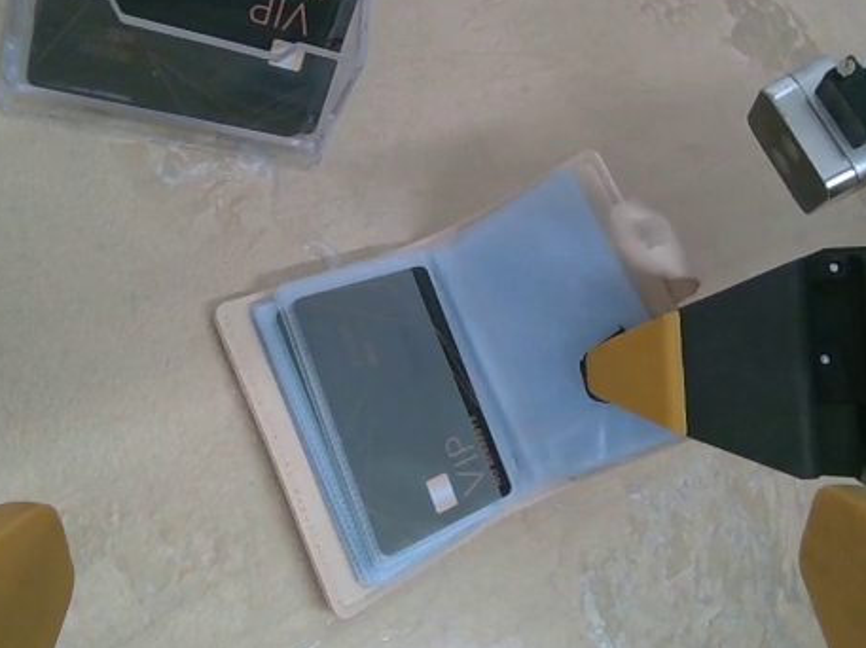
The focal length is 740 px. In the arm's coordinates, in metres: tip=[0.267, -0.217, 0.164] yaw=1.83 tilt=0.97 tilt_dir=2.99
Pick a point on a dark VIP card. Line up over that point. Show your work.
Dark VIP card: pixel (404, 412)
Spot straight below the gripper: (164, 547)
Error right in the image ≈ 0.070 m
Error up in the image ≈ 0.045 m
Image right, in the arm's axes = (cos(yaw), sin(yaw)) = (cos(1.83), sin(1.83)) = (-0.256, 0.967)
Image up, in the arm's axes = (-sin(yaw), cos(yaw)) = (-0.967, -0.256)
Move = error right · image right + error up · image up = 0.070 · (-0.256, 0.967) + 0.045 · (-0.967, -0.256) = (-0.061, 0.056) m
New position = tip + move = (0.267, -0.217) + (-0.061, 0.056) = (0.206, -0.161) m
Length of the move = √((-0.061)² + 0.056²) = 0.083 m
Lined up to begin with (within 0.02 m)? 0.083 ≥ 0.02, so no
